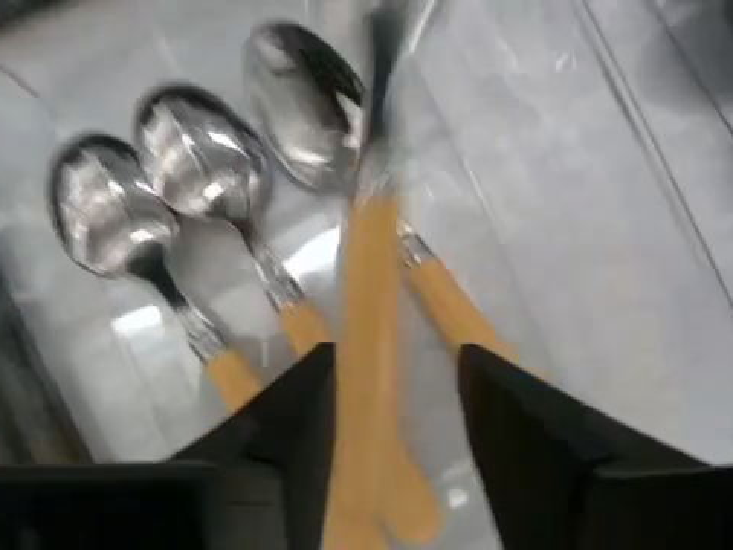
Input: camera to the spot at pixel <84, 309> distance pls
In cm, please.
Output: 18.8 cm
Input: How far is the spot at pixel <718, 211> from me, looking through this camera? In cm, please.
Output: 21.2 cm
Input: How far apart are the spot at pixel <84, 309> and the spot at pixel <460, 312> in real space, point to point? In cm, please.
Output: 14.6 cm
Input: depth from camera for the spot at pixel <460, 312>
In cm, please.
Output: 19.2 cm
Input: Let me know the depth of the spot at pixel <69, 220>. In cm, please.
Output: 18.7 cm
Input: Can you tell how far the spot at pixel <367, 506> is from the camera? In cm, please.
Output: 17.4 cm
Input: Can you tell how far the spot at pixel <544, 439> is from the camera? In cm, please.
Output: 6.8 cm
